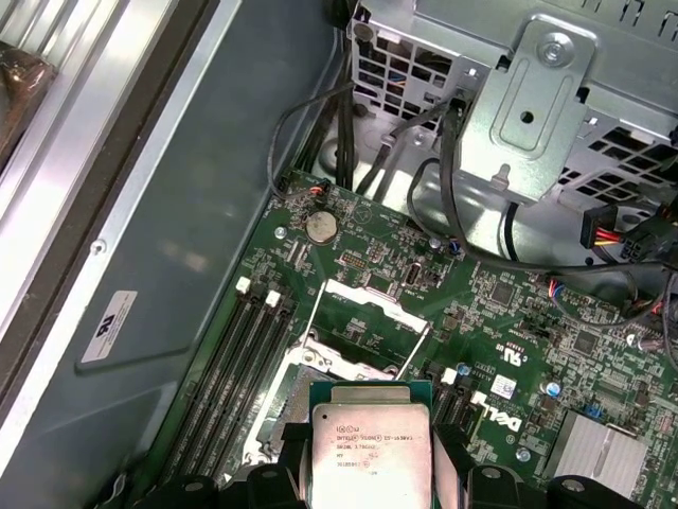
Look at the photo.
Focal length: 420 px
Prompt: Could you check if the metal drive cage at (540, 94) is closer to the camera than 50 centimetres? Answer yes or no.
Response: Yes

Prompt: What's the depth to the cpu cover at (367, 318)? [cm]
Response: 26.8

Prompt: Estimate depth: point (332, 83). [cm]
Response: 28.5

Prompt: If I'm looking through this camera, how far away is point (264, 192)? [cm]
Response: 27.1

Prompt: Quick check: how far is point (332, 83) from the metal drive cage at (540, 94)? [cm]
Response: 14.1

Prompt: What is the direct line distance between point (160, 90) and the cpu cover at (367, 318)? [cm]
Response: 18.0

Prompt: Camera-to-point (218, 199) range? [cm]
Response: 20.7

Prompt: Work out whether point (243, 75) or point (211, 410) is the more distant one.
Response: point (211, 410)

